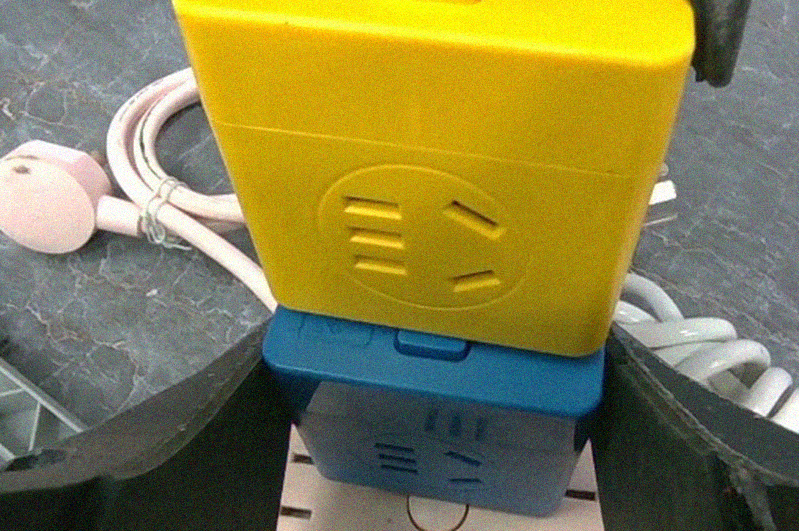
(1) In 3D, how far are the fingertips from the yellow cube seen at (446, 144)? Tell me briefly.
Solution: It measures 3 inches.
